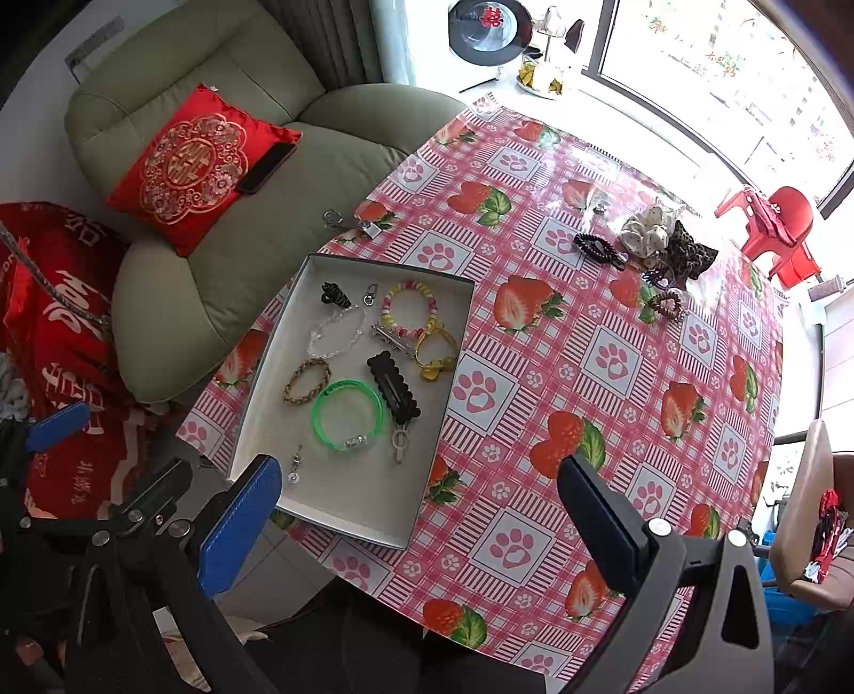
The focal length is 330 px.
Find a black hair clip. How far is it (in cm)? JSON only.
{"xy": [395, 391], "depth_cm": 34.7}
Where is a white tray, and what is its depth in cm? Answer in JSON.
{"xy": [357, 493], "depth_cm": 32.4}
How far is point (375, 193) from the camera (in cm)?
43.5
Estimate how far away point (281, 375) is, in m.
0.367
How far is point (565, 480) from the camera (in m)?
0.101
